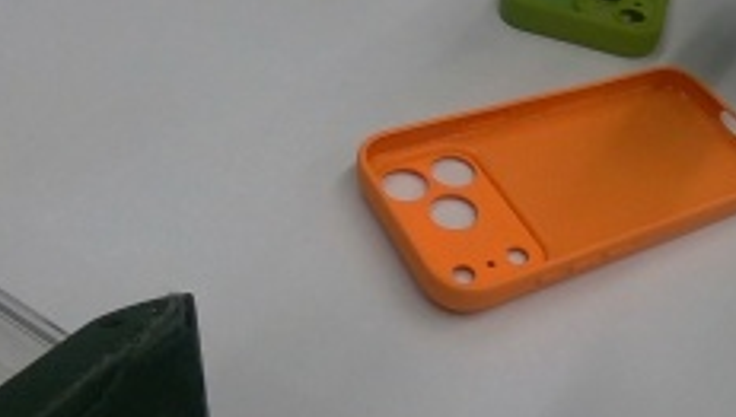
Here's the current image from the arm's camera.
**Say the depth of the spot at pixel (313, 205).**
about 23.9 cm

**The spot at pixel (81, 211) — depth?**
about 23.7 cm

**In this photo, does the spot at pixel (291, 186) lie less than 39 cm from the point the shot was taken from? Yes or no?**
yes

**Tell me how far into the scene the spot at pixel (266, 278) sits, measured from the camera.**
about 21.7 cm

**In terms of distance from the camera, does the spot at pixel (342, 208) exceed the spot at pixel (699, 68)? Yes or no?**
no

**Find the distance between the spot at pixel (151, 157) and the camera.**
about 25.6 cm

**distance the spot at pixel (313, 205) and the spot at pixel (291, 186)**
about 1.2 cm

